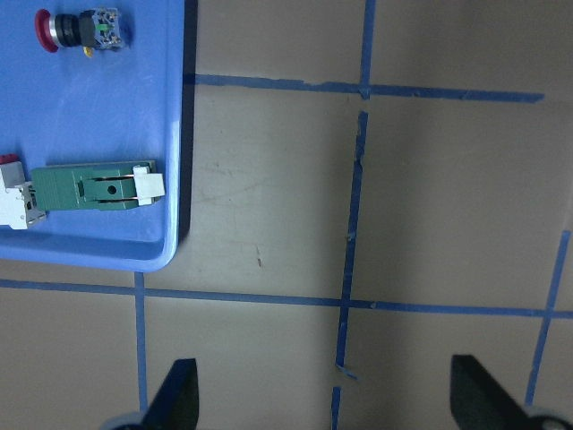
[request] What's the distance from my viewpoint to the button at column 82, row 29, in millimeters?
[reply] roughly 386 millimeters
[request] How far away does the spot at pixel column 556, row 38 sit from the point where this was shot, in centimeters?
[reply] roughly 41.3 centimeters
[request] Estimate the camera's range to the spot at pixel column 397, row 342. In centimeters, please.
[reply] roughly 50.0 centimeters
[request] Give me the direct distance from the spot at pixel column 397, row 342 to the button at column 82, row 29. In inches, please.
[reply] roughly 18.6 inches
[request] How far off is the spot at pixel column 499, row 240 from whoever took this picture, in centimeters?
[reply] roughly 46.7 centimeters
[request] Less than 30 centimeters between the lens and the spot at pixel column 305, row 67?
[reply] no
